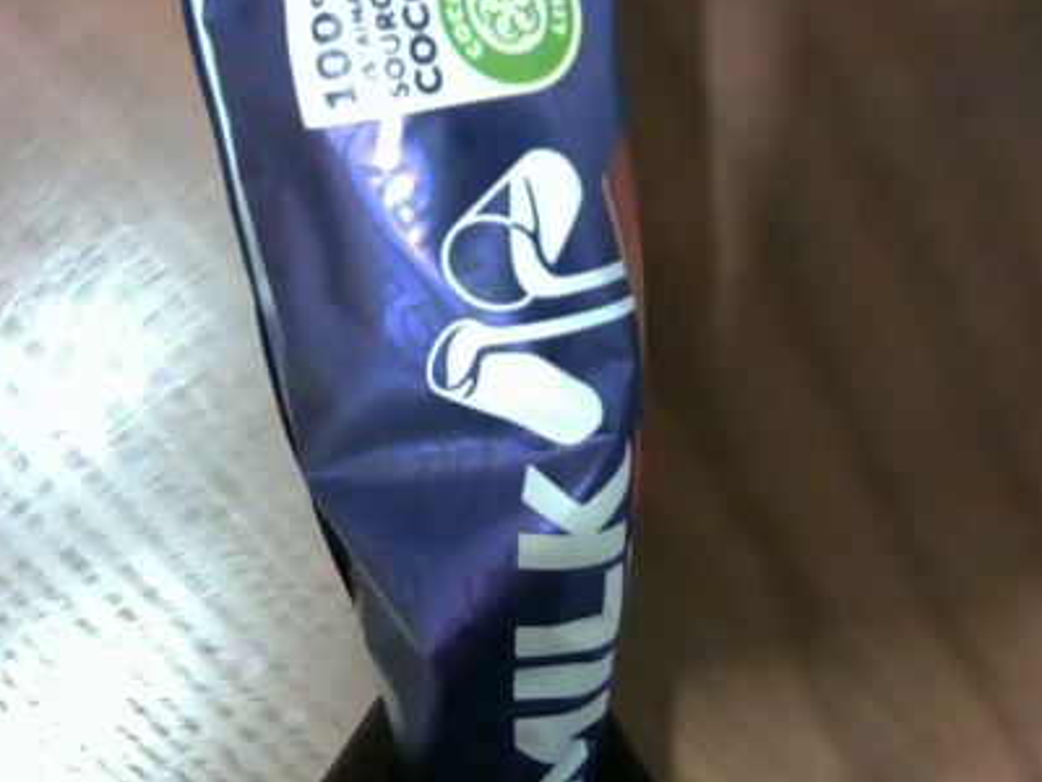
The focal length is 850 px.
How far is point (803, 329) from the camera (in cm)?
9.3
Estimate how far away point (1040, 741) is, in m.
0.112
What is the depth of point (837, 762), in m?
0.112
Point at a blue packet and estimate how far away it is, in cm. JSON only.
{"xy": [415, 87], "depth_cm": 5.4}
